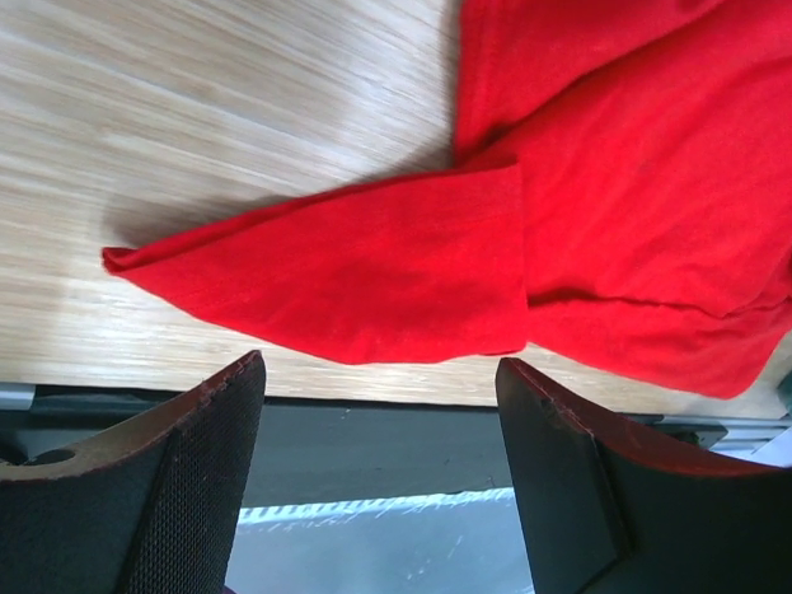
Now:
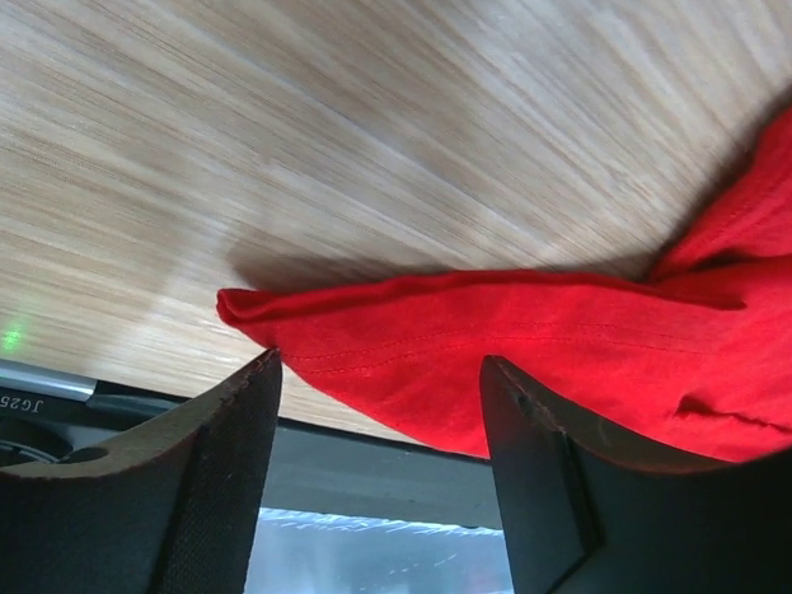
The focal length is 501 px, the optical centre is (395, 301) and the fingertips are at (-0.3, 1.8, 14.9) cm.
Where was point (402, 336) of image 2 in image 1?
[265, 261]
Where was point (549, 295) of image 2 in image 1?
[374, 199]
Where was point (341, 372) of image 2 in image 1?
[222, 301]
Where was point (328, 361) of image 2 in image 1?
[208, 294]
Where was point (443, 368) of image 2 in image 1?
[311, 282]
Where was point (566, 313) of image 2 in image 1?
[393, 211]
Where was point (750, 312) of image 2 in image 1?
[526, 167]
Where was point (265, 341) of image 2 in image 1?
[150, 287]
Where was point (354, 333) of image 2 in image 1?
[221, 264]
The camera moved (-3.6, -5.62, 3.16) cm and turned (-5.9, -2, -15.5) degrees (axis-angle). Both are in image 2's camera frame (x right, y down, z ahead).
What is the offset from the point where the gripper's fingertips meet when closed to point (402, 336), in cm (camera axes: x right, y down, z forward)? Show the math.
Match in image 1: (265, 261)
Lens distortion: small
Without the rotation = (265, 261) rotated by (5.9, 2, 15.5) degrees = (304, 178)
Parallax in y = 178 - 336 = -158 px
Pixels from centre = 178 - 301 = -123 px
Depth = (focal length × move down - pixels from centre × move ahead) / parallax = (501 × (-5.62) - (-123) × 3.16) / (-158) = (-2815.62 - (-388.68)) / (-158) = -2426.94 / (-158) = 15.4 cm
Right of the camera = (x - centre x) × depth / focal length = (402 - 395) × 15.4 / 501 = 0.2 cm
Down from the camera = (y - centre y) × depth / focal length = (336 - 301) × 15.4 / 501 = 1.1 cm
From the fingertips = (right, down, depth) - fingertips = (0.2, 1.1, 15.4) - (-0.3, 1.8, 14.9) = (0.5, -0.7, 0.5) cm
Between the fingers? maybe
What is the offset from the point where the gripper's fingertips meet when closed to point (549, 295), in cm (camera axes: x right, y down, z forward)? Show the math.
Match in image 1: (374, 199)
Lens distortion: small
Without the rotation = (374, 199) rotated by (5.9, 2, 15.5) degrees = (427, 145)
Parallax in y = 145 - 295 = -150 px
Pixels from centre = 145 - 301 = -156 px
Depth = (focal length × move down - pixels from centre × move ahead) / parallax = (501 × (-5.62) - (-156) × 3.16) / (-150) = (-2815.62 - (-492.96)) / (-150) = -2322.66 / (-150) = 15.5 cm
Right of the camera = (x - centre x) × depth / focal length = (549 - 395) × 15.5 / 501 = 4.8 cm
Down from the camera = (y - centre y) × depth / focal length = (295 - 301) × 15.5 / 501 = -0.2 cm
From the fingertips = (right, down, depth) - fingertips = (4.8, -0.2, 15.5) - (-0.3, 1.8, 14.9) = (5.1, -2.0, 0.6) cm
Between the fingers? no
